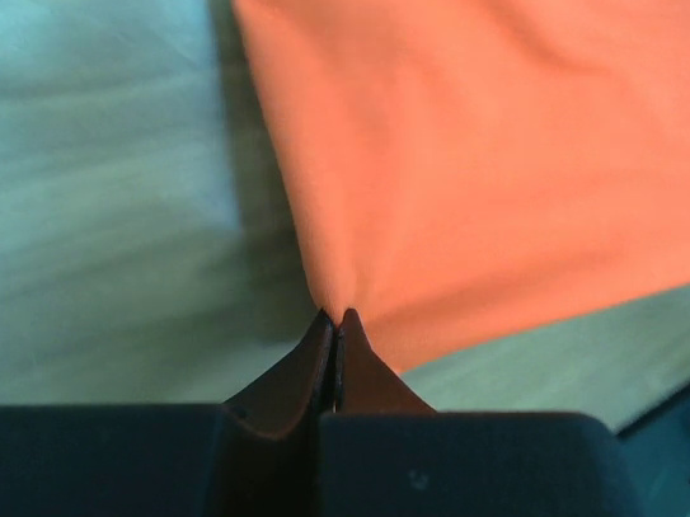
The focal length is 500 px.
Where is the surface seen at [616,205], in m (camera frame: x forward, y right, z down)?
(0.181, 0.101, -0.020)

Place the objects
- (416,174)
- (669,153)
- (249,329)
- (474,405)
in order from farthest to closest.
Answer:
(474,405), (669,153), (249,329), (416,174)

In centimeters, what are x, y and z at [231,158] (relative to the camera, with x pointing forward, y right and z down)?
(14.3, -3.2, -2.9)

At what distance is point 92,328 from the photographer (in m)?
0.139

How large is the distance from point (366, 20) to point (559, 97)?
3.04 inches

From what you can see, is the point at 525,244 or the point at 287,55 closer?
the point at 287,55

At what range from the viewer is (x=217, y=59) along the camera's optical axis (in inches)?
5.26

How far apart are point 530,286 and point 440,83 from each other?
7.5cm

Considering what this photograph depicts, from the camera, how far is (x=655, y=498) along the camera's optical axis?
342 millimetres

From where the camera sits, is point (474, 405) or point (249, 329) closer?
point (249, 329)

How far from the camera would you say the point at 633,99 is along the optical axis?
7.01 inches

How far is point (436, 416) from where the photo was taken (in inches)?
1.29

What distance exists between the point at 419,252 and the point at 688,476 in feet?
1.177

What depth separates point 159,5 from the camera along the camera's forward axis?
0.406 feet

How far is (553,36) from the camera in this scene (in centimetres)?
15.3

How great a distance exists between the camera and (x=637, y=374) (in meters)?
0.289

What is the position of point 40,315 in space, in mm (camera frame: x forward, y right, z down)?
(132, -80, 15)

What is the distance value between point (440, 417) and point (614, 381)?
0.293 m

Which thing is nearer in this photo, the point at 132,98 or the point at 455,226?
the point at 132,98

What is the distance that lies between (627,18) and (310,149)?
0.128m

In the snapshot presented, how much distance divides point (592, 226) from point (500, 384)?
90 millimetres

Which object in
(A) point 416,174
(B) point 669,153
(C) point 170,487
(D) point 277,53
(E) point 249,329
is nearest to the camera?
(C) point 170,487

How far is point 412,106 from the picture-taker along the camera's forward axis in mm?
135
